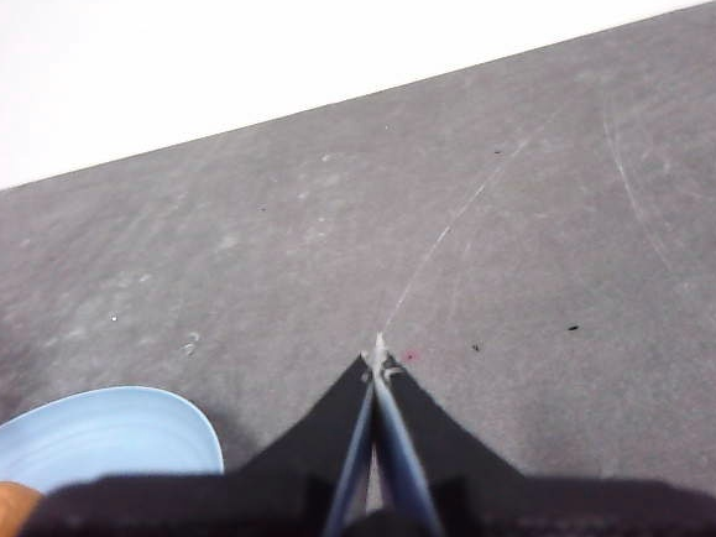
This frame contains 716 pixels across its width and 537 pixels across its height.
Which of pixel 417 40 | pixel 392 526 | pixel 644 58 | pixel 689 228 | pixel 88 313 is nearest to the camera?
pixel 392 526

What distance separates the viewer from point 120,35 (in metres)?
0.735

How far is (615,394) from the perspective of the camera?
0.842 feet

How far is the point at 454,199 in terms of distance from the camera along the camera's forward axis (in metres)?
0.446

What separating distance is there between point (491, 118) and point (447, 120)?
51mm

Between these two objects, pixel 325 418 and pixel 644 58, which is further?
pixel 644 58

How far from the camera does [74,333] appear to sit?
435 millimetres

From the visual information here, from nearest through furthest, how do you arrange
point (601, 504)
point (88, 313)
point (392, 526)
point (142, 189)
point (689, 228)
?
point (601, 504), point (392, 526), point (689, 228), point (88, 313), point (142, 189)

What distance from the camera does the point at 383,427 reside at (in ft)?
0.348

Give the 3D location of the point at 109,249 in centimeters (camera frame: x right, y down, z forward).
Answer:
(-24.1, -1.9, 55.1)

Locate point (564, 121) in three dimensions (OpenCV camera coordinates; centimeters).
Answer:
(19.1, -13.6, 51.0)

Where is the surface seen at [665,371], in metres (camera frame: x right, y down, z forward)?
(0.144, 0.048, 0.258)

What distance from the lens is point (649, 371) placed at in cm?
26.1

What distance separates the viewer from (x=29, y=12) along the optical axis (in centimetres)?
72.3

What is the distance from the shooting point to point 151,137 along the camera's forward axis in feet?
2.652

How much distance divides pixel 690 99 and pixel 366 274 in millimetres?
333

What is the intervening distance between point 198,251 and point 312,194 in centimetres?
11.6

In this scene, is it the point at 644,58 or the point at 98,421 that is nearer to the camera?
the point at 98,421

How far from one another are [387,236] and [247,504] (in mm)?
377

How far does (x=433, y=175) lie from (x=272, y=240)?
0.153 meters

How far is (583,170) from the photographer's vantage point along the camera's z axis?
1.403 ft

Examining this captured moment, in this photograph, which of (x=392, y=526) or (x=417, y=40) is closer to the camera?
(x=392, y=526)

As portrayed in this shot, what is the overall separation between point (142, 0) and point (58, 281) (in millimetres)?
400
